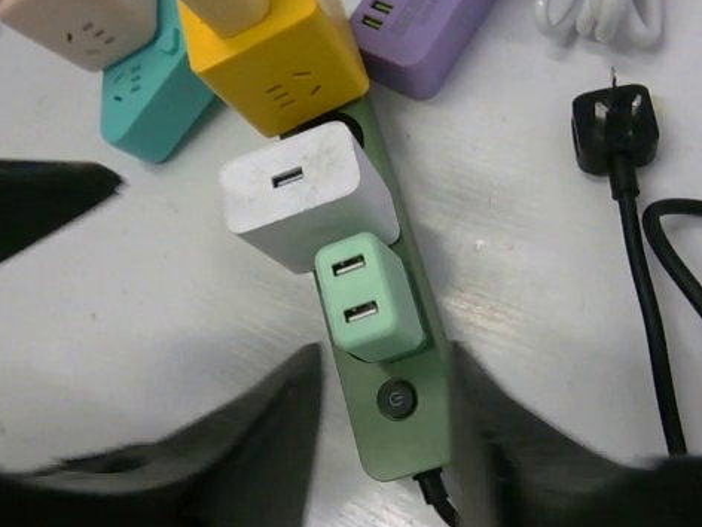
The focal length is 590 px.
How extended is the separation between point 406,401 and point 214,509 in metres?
0.177

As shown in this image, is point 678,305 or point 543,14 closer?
point 678,305

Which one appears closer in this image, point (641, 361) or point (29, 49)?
point (641, 361)

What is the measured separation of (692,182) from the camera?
24.9 centimetres

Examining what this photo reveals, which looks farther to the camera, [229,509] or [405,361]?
[405,361]

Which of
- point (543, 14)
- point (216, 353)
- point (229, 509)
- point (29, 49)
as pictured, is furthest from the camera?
point (29, 49)

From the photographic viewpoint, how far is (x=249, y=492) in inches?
3.19

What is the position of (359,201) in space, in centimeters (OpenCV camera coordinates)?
(0.3, -2.2, 21.4)

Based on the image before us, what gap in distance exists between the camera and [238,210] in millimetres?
222

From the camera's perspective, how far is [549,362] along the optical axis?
250mm

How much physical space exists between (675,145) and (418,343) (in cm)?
15.2

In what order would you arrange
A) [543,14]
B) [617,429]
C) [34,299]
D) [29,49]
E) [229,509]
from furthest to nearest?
[29,49]
[34,299]
[543,14]
[617,429]
[229,509]

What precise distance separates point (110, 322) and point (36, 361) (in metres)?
0.054

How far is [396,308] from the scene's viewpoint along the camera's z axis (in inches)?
8.04

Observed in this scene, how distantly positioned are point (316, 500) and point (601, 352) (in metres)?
0.147

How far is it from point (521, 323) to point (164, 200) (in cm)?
21.7

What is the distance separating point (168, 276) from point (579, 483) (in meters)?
0.302

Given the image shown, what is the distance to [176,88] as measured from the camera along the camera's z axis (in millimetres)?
329

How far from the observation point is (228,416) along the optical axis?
0.325 feet

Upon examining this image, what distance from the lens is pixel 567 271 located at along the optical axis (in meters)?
0.258

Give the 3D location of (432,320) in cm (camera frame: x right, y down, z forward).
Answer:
(3.5, 2.5, 25.1)

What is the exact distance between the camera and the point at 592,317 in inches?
9.80

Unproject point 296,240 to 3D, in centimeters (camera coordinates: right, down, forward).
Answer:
(-2.1, -0.9, 22.9)
